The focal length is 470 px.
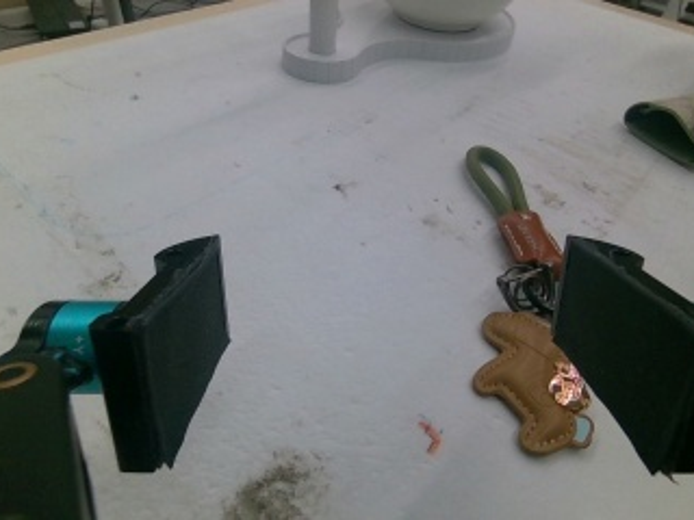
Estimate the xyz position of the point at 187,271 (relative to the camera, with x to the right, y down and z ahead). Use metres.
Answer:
(-0.029, 0.002, 0.085)

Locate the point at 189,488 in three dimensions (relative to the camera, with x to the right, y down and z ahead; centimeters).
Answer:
(-4.6, 6.7, 13.6)

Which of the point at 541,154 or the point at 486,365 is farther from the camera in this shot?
the point at 541,154

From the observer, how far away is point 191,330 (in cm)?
8.6

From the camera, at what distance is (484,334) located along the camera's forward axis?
0.186 metres

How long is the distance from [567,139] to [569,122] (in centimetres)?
3.0

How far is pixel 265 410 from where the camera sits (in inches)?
6.16

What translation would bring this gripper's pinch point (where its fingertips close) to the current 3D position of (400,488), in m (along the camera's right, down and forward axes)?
(0.006, 0.062, 0.029)

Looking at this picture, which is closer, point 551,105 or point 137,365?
point 137,365

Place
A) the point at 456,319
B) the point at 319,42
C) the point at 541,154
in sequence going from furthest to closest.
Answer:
1. the point at 319,42
2. the point at 541,154
3. the point at 456,319

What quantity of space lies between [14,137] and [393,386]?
0.805 ft

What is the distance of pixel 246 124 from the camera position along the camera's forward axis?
288mm

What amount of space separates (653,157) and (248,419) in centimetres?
30.6

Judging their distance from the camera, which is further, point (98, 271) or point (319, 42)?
point (319, 42)

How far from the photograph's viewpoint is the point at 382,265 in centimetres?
21.1

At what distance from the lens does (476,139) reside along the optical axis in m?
0.301

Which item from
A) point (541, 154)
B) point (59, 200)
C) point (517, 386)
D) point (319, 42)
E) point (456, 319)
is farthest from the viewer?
point (319, 42)

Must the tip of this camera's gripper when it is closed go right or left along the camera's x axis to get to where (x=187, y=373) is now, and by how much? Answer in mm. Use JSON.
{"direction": "left", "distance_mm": 38}

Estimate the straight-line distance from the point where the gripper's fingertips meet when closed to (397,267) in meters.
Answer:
0.098

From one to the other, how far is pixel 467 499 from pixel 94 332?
4.78 inches

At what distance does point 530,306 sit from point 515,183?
0.298 ft

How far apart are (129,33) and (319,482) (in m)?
0.376

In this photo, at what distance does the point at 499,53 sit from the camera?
0.412 m

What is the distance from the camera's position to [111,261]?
198 mm

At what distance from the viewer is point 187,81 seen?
322mm

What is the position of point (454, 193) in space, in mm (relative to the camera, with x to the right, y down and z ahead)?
(58, -36, 256)

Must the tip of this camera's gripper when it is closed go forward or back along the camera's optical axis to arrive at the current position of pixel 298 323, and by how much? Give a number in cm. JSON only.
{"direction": "forward", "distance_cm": 7.0}
